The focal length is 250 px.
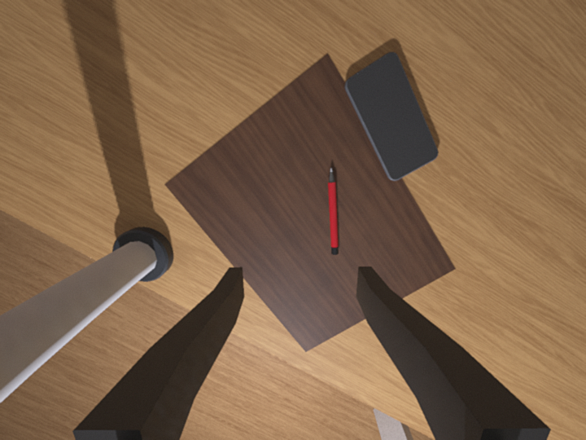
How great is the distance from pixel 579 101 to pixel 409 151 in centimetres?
23.2

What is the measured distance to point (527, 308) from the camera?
1.383 feet

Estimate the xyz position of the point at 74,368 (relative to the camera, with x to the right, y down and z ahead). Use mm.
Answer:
(-1411, 959, 1590)

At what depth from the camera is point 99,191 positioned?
0.385 m

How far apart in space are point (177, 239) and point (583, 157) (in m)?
0.620

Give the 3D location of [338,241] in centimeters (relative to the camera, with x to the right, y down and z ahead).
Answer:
(7.3, 3.5, 39.7)

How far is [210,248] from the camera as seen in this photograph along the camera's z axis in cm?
40.7

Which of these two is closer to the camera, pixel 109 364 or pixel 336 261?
pixel 336 261

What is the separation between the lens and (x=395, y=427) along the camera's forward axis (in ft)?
4.635

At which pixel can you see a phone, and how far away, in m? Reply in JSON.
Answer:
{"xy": [391, 116], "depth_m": 0.336}

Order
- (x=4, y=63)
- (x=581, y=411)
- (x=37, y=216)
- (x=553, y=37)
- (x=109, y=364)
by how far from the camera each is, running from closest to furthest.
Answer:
(x=553, y=37)
(x=4, y=63)
(x=37, y=216)
(x=581, y=411)
(x=109, y=364)

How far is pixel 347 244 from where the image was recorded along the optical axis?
398mm

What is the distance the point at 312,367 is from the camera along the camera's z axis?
0.469 meters

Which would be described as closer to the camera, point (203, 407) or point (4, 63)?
point (4, 63)

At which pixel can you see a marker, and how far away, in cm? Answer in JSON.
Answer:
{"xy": [333, 213], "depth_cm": 37.3}

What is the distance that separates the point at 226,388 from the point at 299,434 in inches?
24.52

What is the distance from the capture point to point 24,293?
4.739 ft

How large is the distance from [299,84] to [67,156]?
0.362 meters

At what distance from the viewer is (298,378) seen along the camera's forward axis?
156.3 cm
